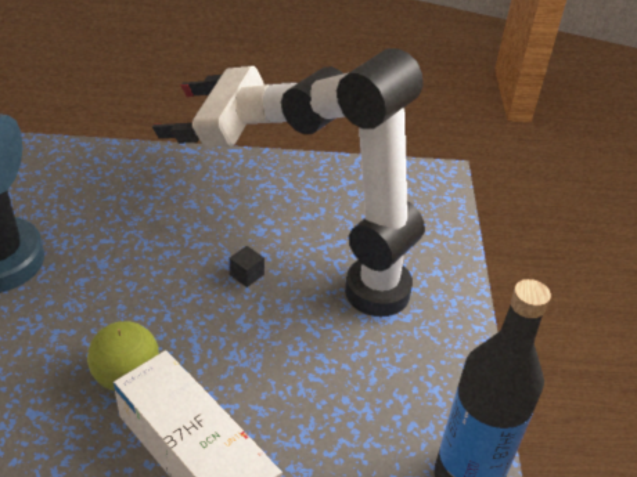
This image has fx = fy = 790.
Of the point at (x=575, y=393) and the block at pixel (x=247, y=266), which lies nearer to the camera? Return JSON.
Answer:
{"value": "block at pixel (x=247, y=266)"}
What distance is the bottle at pixel (x=493, y=403) from the camera at in mm? Return JSON.
Answer:
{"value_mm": 748}
What's the z-distance of the point at (x=231, y=440) from the camera in mm? Return JSON.
Answer:
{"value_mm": 834}
what depth is the point at (x=165, y=432) at
[mm] Return JSON.
Answer:
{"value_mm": 836}
At what distance from the camera does the point at (x=298, y=191) appear in mm? Return JSON.
Answer:
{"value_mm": 1246}
Range to the point at (x=251, y=266) in mm? Return JSON.
Answer:
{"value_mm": 1071}
Taking depth into account, what's the distance between the bottle at pixel (x=493, y=403) and the point at (x=543, y=288) in mm? Return JSON.
Answer:
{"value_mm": 125}
